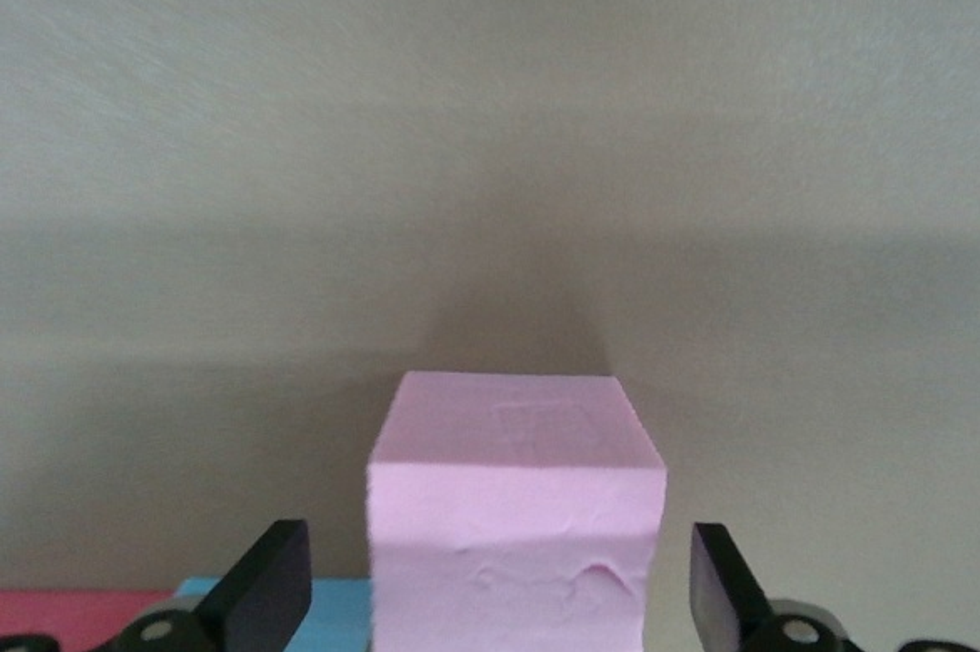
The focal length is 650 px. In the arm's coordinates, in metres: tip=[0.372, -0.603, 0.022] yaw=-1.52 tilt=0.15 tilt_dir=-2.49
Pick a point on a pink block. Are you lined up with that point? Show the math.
Pink block: pixel (510, 549)
Going straight down, the gripper lands at: (499, 559)
Offset right in the picture ≈ 0.002 m
Offset up in the picture ≈ 0.026 m
Picture right, in the arm's axes = (cos(yaw), sin(yaw)) = (cos(-1.52), sin(-1.52)) = (0.051, -0.999)
Picture up, in the arm's axes = (-sin(yaw), cos(yaw)) = (0.999, 0.051)
Move = offset right × picture right + offset up × picture up = 0.002 × (0.051, -0.999) + 0.026 × (0.999, 0.051) = (0.026, -0.001) m
New position = tip + move = (0.372, -0.603) + (0.026, -0.001) = (0.398, -0.604) m
Distance to move = √(0.026² + (-0.001)²) = 0.026 m
Lined up (within 0.02 m)? 0.026 ≥ 0.02, so no
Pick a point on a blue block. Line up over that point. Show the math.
Blue block: pixel (326, 642)
Going straight down, the gripper lands at: (499, 559)
Offset right in the picture ≈ -0.047 m
Offset up in the picture ≈ -0.028 m
Picture right, in the arm's axes = (cos(yaw), sin(yaw)) = (cos(-1.52), sin(-1.52)) = (0.051, -0.999)
Picture up, in the arm's axes = (-sin(yaw), cos(yaw)) = (0.999, 0.051)
Move = offset right × picture right + offset up × picture up = -0.047 × (0.051, -0.999) + (-0.028) × (0.999, 0.051) = (-0.030, 0.046) m
New position = tip + move = (0.372, -0.603) + (-0.030, 0.046) = (0.342, -0.557) m
Distance to move = √((-0.030)² + 0.046²) = 0.055 m
Already lined up (within 0.02 m)? 0.055 ≥ 0.02, so no
